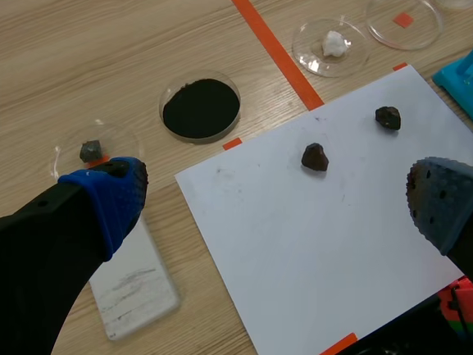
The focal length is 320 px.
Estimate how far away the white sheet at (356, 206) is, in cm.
30.7
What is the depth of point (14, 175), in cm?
32.9
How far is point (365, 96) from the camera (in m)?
0.360
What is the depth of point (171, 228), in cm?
30.4
